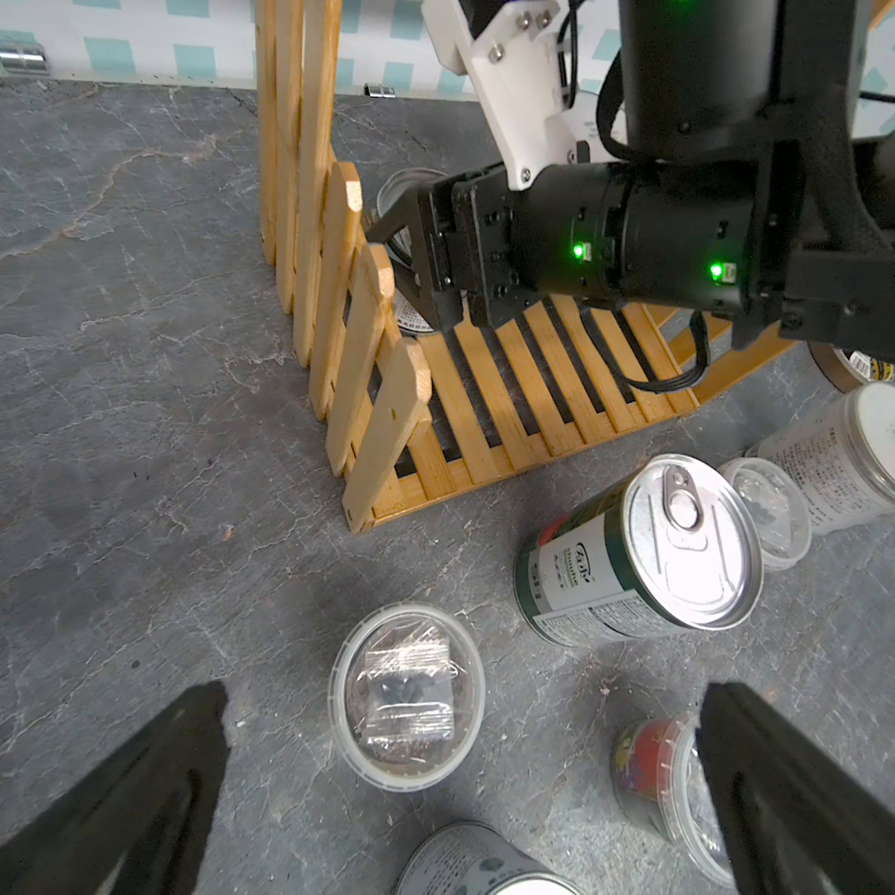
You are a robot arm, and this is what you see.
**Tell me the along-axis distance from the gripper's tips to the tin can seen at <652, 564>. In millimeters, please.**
Measured along the approach axis, the fingertips are short of the tin can seen at <652, 564> by 106 millimeters.

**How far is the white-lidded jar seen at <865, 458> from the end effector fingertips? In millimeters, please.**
Measured at the fingertips, my distance to the white-lidded jar seen at <865, 458> is 356 millimeters.

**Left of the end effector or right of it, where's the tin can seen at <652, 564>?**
With respect to the fingers, the tin can seen at <652, 564> is located on the right.

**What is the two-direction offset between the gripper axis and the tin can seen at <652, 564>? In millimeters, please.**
The alignment correction needed for the tin can seen at <652, 564> in the gripper's own frame is 83 millimeters right and 56 millimeters down.

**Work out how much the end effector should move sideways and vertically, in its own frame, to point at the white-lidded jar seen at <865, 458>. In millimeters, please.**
The sideways and vertical offset from the gripper's axis to the white-lidded jar seen at <865, 458> is 267 millimeters right and 74 millimeters down.

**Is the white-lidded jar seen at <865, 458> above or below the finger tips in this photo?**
In the photo, the white-lidded jar seen at <865, 458> is above the finger tips.

